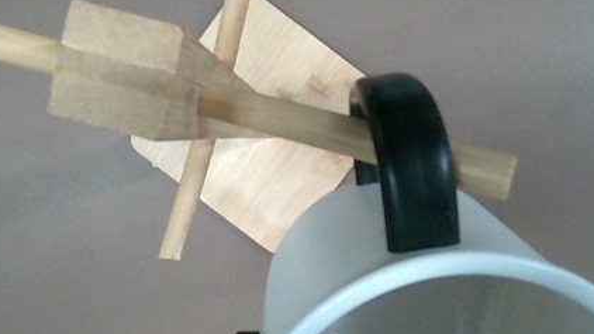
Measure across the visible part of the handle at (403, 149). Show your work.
Actual size ≈ 4.0 cm
Edge pixels: (394, 74), (416, 252)
Size in pixels = √((416 - 394)² + (252 - 74)²) = 179 px
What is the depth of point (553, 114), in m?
0.44
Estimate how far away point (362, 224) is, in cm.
13.5
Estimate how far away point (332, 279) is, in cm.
11.5
